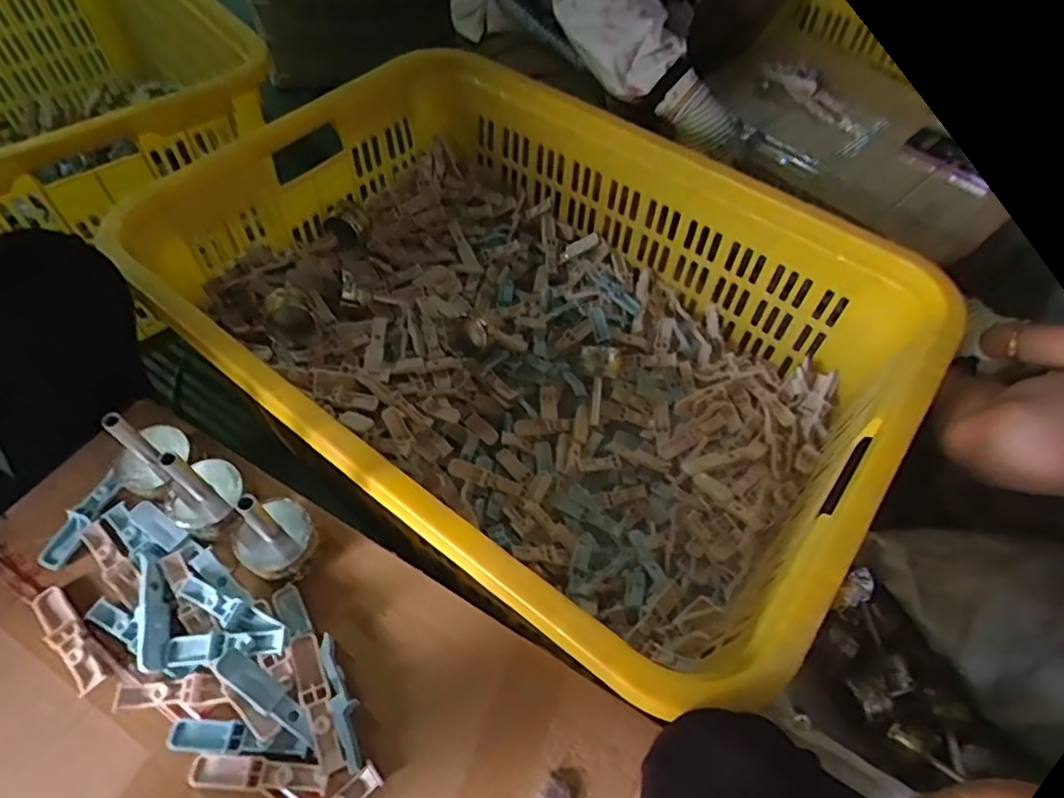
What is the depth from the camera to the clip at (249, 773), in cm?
44.7
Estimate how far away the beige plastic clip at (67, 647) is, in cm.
49.0
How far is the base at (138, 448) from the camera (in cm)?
51.9
